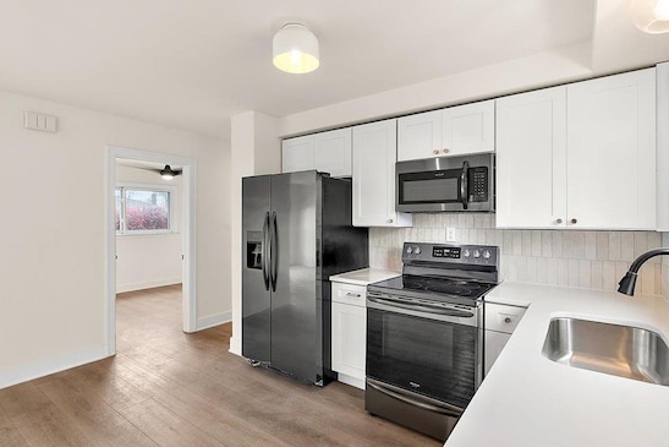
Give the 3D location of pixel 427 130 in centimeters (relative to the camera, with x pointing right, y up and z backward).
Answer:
(73, 72, -271)

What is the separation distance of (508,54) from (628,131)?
2.77ft

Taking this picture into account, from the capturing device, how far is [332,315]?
2.93m

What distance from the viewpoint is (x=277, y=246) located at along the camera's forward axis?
10.2ft

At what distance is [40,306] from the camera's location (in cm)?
334

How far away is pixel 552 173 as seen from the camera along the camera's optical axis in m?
2.16

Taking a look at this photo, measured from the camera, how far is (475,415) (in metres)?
0.82

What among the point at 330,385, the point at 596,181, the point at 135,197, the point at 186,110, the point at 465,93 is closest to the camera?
the point at 596,181

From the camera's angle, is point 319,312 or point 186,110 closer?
point 319,312

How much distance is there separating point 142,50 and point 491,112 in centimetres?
233

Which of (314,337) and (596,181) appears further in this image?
(314,337)

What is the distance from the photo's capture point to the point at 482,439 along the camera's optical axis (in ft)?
2.40

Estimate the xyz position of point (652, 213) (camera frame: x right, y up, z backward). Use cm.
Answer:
(178, 5, -187)

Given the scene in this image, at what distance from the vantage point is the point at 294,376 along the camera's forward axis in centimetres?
308

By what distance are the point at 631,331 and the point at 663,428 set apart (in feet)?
3.16

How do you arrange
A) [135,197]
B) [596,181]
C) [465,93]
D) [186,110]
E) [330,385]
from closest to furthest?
1. [596,181]
2. [465,93]
3. [330,385]
4. [186,110]
5. [135,197]

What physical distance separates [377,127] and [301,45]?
1.25 meters

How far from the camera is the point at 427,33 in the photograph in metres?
2.00

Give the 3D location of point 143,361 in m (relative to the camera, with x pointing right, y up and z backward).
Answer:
(-1.85, -1.35, -3.58)

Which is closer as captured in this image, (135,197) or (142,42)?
(142,42)

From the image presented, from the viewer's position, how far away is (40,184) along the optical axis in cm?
332

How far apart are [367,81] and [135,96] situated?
80.5 inches

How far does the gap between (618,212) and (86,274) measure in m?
4.44
